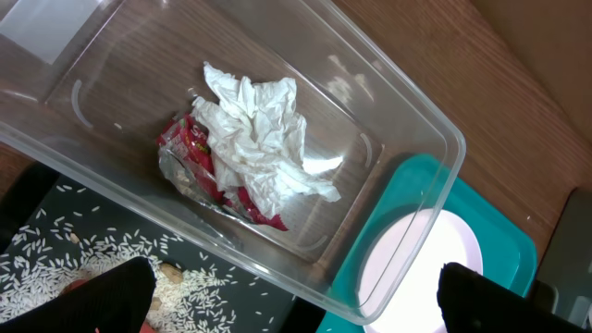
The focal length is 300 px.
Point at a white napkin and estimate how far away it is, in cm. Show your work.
Pixel: (255, 125)
Endpoints: (213, 154), (303, 118)
Span in pixels = √((303 − 213)² + (154 − 118)²) = 97 px
True span ≈ 8.6 cm
Depth = focal length × true span / span in pixels = 300 × 8.6 / 97 = 26.6 cm
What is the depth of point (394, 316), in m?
0.370
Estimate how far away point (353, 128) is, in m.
0.344
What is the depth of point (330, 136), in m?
0.334
